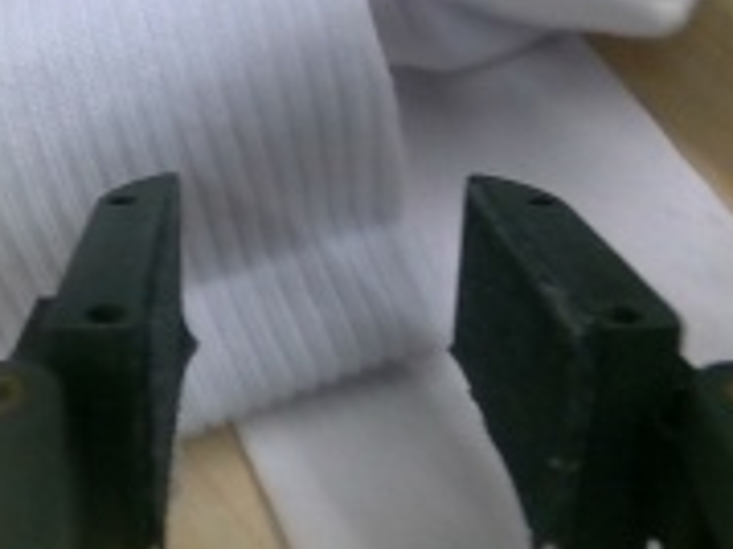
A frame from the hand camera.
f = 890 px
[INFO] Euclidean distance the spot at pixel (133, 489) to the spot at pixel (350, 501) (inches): 2
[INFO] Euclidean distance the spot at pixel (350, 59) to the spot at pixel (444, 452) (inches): 2
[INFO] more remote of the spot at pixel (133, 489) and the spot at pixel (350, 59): spot at pixel (350, 59)
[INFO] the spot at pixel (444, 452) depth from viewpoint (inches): 5
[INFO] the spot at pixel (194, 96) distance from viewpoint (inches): 4
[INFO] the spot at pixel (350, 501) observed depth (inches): 5
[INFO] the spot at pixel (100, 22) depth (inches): 4
